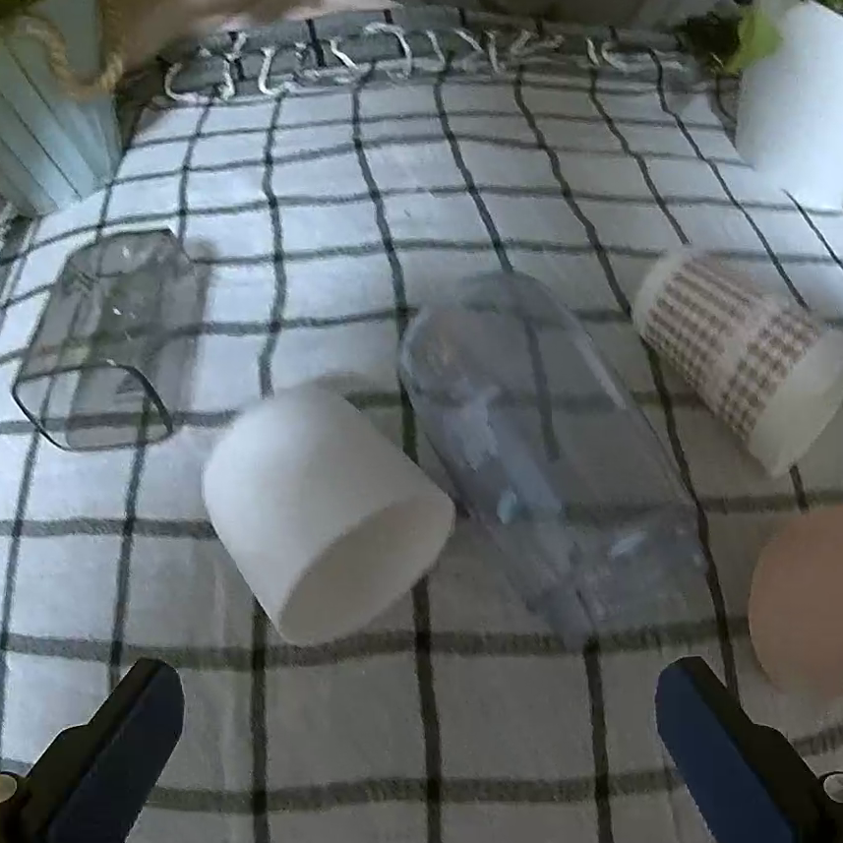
> Drawing a vertical line through the checked paper cup at (742, 369), how many of the sunflower vase and the checked paper cup at (742, 369) lie strictly to its left in the picture: one or none?
one
> If a depth map placed the white cup at (329, 516) at the distance where the sunflower vase really is, would the mapped distance for the white cup at (329, 516) be too low or too high?
too high
> Were the photo reflected across its horizontal midline, where would the sunflower vase end up, right or left?
left
> If y counts upward from the bottom of the image, does min(y of the checked paper cup at (742, 369), y of the sunflower vase) equal the y of the checked paper cup at (742, 369)?
yes
> Would the horizontal pixel coordinate of the centre be smaller than that of the checked paper cup at (742, 369)?
yes
